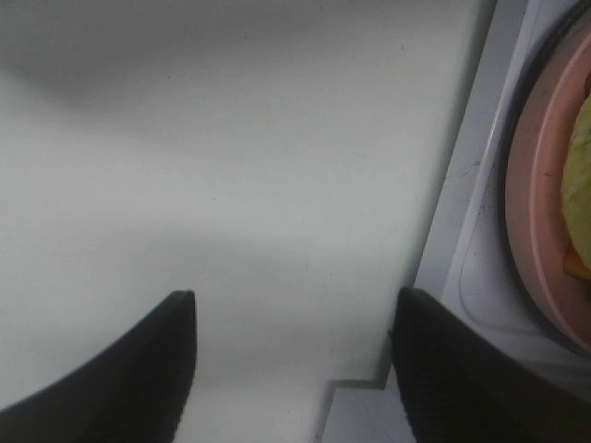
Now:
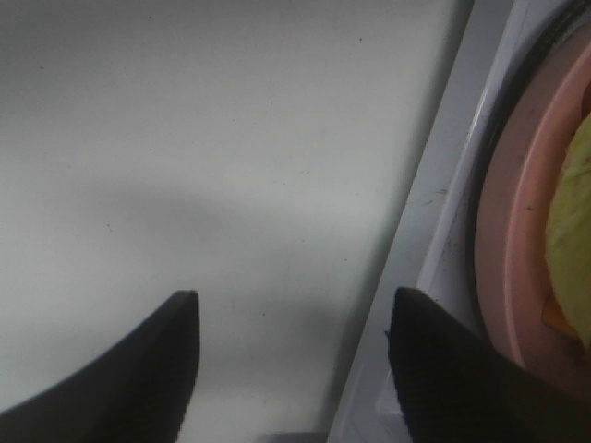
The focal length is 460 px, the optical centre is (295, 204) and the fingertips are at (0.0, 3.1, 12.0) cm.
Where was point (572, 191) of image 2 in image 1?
[580, 156]
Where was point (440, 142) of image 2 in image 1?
[473, 124]
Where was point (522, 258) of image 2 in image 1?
[544, 215]
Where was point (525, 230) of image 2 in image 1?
[545, 192]
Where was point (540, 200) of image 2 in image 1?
[555, 167]
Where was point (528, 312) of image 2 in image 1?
[551, 263]
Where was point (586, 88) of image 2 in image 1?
[588, 72]
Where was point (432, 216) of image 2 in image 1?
[469, 184]
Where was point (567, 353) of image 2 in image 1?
[586, 297]
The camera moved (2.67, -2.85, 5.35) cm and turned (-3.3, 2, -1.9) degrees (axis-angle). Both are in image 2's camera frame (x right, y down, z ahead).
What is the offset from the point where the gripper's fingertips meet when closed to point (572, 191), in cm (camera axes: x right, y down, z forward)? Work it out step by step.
Same point in image 1: (580, 156)
Lens distortion: small
Without the rotation = (580, 156) rotated by (3.3, -2, 1.9) degrees = (562, 139)
Shift in y = 139 − 191 = -52 px
Pixels from centre = 139 − 204 = -65 px
Depth = (focal length × move down − pixels from centre × move ahead) ÷ shift = (460 × (-2.85) − (-65) × 5.35) ÷ (-52) = (-1311 − (-347.75)) ÷ (-52) = -963.25 ÷ (-52) = 18.5 cm
Right of the camera = (x − centre x) × depth ÷ focal length = (572 − 295) × 18.5 ÷ 460 = 11.1 cm
Down from the camera = (y − centre y) × depth ÷ focal length = (191 − 204) × 18.5 ÷ 460 = -0.5 cm
Offset = (right, down, depth) − fingertips = (11.1, -0.5, 18.5) − (0.0, 3.1, 12.0) = (11.1, -3.6, 6.5) cm
Between the fingers? no
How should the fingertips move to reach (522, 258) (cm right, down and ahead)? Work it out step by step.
Same point in image 1: (544, 215)
Lens distortion: small
Without the rotation = (544, 215) rotated by (3.3, -2, 1.9) degrees = (524, 196)
Shift in y = 196 − 258 = -62 px
Pixels from centre = 196 − 204 = -8 px
Depth = (focal length × move down − pixels from centre × move ahead) ÷ shift = (460 × (-2.85) − (-8) × 5.35) ÷ (-62) = (-1311 − (-42.8)) ÷ (-62) = -1268.2 ÷ (-62) = 20.5 cm
Right of the camera = (x − centre x) × depth ÷ focal length = (522 − 295) × 20.5 ÷ 460 = 10.1 cm
Down from the camera = (y − centre y) × depth ÷ focal length = (258 − 204) × 20.5 ÷ 460 = 2.4 cm
Offset = (right, down, depth) − fingertips = (10.1, 2.4, 20.5) − (0.0, 3.1, 12.0) = (10.1, -0.7, 8.5) cm
Between the fingers? no
